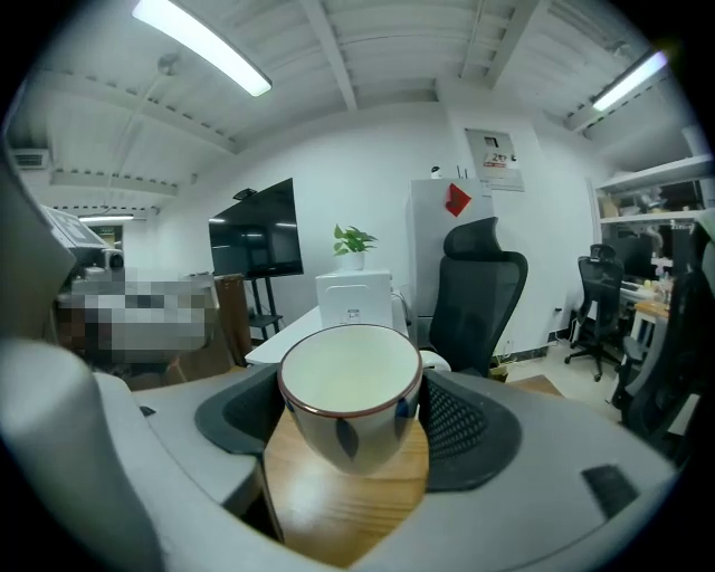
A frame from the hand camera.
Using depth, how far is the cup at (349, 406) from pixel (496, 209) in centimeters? ~165.1 centimetres
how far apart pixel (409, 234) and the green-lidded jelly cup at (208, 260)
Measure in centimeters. green-lidded jelly cup not visible
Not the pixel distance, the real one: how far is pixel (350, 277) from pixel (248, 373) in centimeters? ~57.6 centimetres
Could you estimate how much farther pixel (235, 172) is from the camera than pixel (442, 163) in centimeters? ~48.3 centimetres
